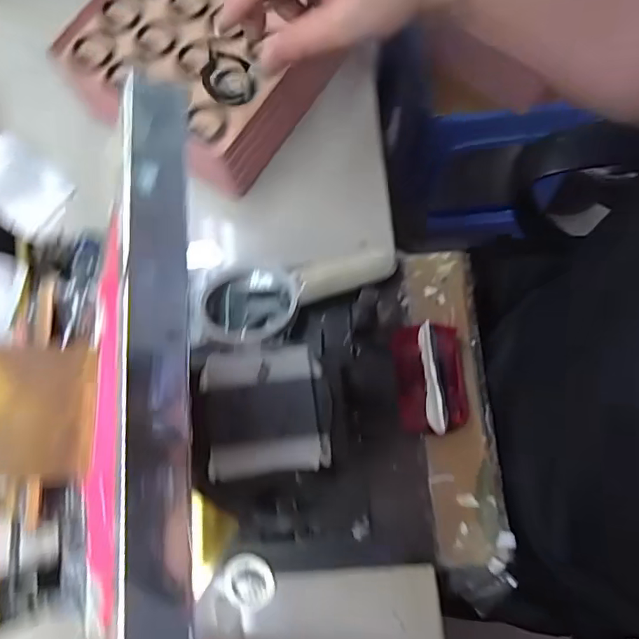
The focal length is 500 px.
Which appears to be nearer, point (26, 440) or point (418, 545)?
point (26, 440)

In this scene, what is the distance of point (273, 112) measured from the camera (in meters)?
0.471

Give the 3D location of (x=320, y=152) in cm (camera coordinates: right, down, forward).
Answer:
(0.2, -15.4, 47.5)

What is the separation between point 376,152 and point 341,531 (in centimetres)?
33.4

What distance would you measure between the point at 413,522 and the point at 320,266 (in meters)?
0.215

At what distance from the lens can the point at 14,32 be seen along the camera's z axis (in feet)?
1.785

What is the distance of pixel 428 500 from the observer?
392 millimetres

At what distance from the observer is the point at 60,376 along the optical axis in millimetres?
270

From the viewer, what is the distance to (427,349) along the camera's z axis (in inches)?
15.31

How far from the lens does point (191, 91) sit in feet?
1.394

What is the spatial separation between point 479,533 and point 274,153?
1.222 ft

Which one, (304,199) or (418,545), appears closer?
(418,545)

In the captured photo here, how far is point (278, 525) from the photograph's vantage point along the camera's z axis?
1.248 ft

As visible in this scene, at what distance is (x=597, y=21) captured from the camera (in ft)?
1.131

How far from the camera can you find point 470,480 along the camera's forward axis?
0.390 meters

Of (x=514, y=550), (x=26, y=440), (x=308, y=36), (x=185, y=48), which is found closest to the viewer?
(x=26, y=440)

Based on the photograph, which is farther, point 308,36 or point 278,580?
point 278,580

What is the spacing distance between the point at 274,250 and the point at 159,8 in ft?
0.746

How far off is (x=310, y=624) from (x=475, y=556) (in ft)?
0.443

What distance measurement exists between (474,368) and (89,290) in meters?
0.293

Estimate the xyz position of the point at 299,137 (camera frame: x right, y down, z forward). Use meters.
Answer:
(-0.018, -0.170, 0.477)

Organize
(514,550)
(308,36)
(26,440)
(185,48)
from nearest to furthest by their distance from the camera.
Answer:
1. (26,440)
2. (308,36)
3. (514,550)
4. (185,48)

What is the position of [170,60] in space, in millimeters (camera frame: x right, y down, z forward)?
(-124, -216, 430)
